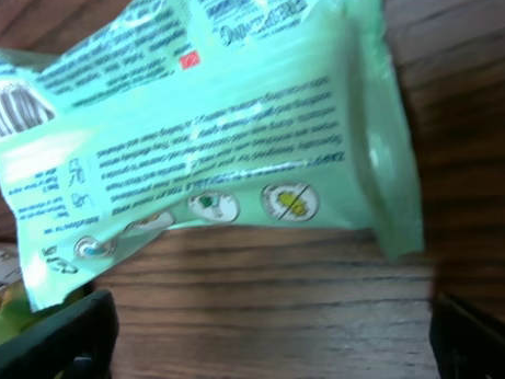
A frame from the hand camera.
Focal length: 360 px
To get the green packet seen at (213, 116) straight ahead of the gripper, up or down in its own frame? In the gripper's frame, the vertical direction toward the green packet seen at (213, 116) is up.
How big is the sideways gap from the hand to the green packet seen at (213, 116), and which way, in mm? The left/right gap between the gripper fingers and the green packet seen at (213, 116) measures 13mm left.
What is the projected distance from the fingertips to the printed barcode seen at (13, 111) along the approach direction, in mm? Looking down the gripper's axis, the fingertips are behind the printed barcode seen at (13, 111) by 25mm.
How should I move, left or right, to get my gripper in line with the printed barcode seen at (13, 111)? To bring the tool in line with the printed barcode seen at (13, 111), nudge it left.
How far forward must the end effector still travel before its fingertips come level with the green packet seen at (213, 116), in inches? In the gripper's forward direction, the gap from the tips to the green packet seen at (213, 116) measures 0.3in.
